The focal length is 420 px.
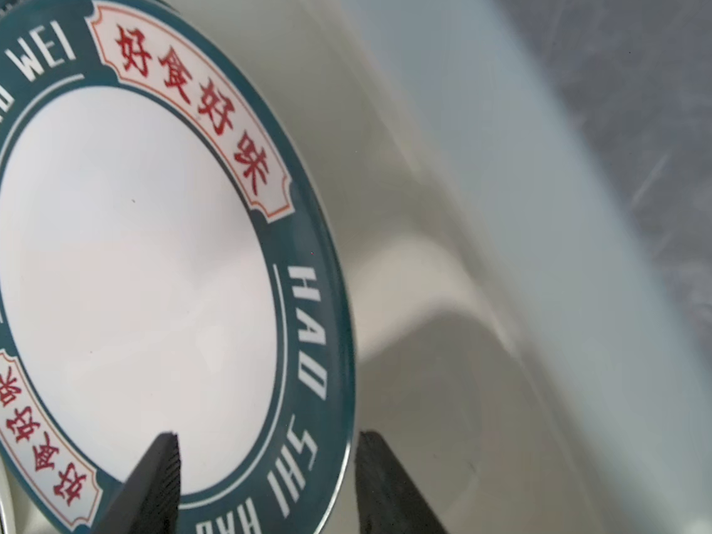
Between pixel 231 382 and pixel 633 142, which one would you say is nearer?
pixel 633 142

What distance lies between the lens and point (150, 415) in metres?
0.15

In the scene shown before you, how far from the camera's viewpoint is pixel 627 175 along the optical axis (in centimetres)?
11.2

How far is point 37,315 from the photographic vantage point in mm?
155

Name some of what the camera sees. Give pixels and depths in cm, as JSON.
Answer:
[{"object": "green-rimmed plates", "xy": [135, 273], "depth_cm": 13.6}]

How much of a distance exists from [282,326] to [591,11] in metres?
0.10

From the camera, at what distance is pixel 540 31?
106 millimetres

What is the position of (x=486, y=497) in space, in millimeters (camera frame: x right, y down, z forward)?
(36, 63, 146)

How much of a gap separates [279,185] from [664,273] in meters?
0.09

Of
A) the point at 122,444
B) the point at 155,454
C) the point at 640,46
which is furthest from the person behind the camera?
the point at 122,444

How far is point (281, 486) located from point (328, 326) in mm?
49

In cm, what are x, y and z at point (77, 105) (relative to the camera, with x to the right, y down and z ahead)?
(-8.7, -4.7, 11.4)

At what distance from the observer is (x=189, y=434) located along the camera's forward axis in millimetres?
142

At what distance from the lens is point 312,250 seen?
0.338 feet

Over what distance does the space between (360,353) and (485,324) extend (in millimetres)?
39

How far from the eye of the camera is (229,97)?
0.312ft

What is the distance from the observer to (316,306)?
0.11m

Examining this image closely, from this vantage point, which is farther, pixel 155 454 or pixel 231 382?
pixel 231 382
